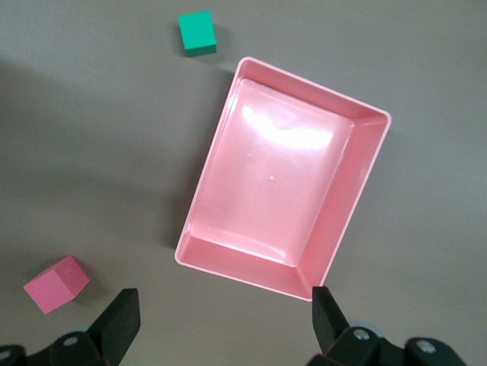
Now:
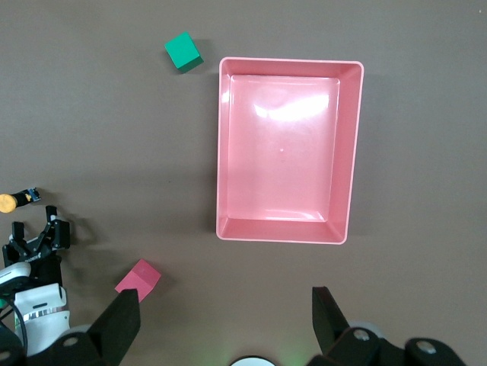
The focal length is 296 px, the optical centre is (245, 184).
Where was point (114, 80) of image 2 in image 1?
[102, 35]
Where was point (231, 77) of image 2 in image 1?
[242, 80]
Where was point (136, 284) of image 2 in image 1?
[54, 286]
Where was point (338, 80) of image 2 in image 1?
[352, 123]
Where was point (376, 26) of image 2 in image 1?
[405, 81]
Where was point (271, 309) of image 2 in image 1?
[207, 348]
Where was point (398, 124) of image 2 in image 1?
[396, 187]
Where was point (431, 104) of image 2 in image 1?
[432, 176]
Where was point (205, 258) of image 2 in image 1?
[149, 273]
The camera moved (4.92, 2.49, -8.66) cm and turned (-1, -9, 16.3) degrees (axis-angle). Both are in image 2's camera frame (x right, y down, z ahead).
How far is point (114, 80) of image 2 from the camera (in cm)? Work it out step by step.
Same point in image 1: (102, 35)
Lens distortion: small
Without the rotation = (102, 35) rotated by (1, 9, -16.3) degrees = (121, 76)
Parallax in x = 121 - 114 = 7 px, too small to triangulate
Depth by eye ≈ 59.2 cm
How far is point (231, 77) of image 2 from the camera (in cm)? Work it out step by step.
Same point in image 1: (242, 80)
Lens distortion: small
Without the rotation = (242, 80) rotated by (1, 9, -16.3) degrees = (258, 72)
Parallax in x = 258 - 231 = 27 px
Pixels from centre = 258 - 245 = 13 px
Depth = (focal length × move right - pixels from centre × move ahead) / parallax = (296 × 4.92 - 13 × (-8.66)) / 27 = (1456.32 - (-112.58)) / 27 = 1568.9 / 27 = 58.1 cm
